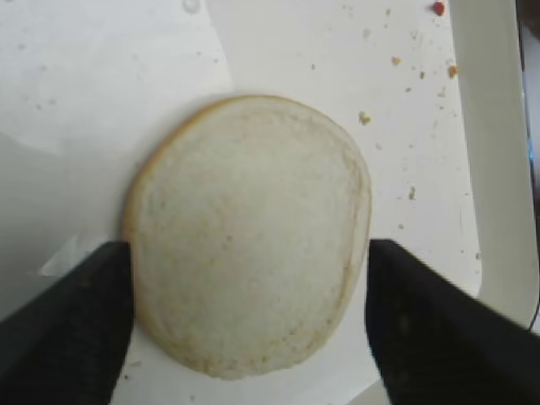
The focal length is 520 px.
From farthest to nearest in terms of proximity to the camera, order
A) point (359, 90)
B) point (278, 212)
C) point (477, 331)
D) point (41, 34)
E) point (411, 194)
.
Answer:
point (411, 194) → point (359, 90) → point (278, 212) → point (41, 34) → point (477, 331)

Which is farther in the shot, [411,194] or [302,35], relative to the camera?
[411,194]

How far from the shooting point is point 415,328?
0.10 m

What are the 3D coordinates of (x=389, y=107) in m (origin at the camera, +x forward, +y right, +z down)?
(0.208, 0.048, -0.038)

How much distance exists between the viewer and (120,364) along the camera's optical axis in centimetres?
11.3

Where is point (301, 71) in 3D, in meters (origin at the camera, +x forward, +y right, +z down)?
(0.181, 0.011, -0.046)

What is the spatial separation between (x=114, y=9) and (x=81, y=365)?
0.10 m

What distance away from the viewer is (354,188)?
192mm

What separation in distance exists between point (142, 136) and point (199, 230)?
3.4 centimetres

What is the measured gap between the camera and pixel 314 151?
6.99 inches

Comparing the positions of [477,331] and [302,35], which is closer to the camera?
[477,331]

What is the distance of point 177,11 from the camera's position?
15.2cm

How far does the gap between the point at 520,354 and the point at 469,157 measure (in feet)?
0.59

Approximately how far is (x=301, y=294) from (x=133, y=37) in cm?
10.1

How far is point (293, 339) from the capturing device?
184 mm

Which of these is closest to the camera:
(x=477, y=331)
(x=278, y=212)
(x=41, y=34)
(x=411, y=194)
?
(x=477, y=331)

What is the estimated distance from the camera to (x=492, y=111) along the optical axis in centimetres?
22.6

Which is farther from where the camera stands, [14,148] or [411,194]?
[411,194]

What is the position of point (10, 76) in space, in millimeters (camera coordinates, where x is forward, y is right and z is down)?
(132, -68, -33)

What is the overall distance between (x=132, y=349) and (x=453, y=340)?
4.59 inches

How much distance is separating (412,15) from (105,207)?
0.14 meters

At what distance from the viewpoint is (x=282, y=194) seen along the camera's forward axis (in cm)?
17.3

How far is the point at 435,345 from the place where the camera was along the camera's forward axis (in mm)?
87
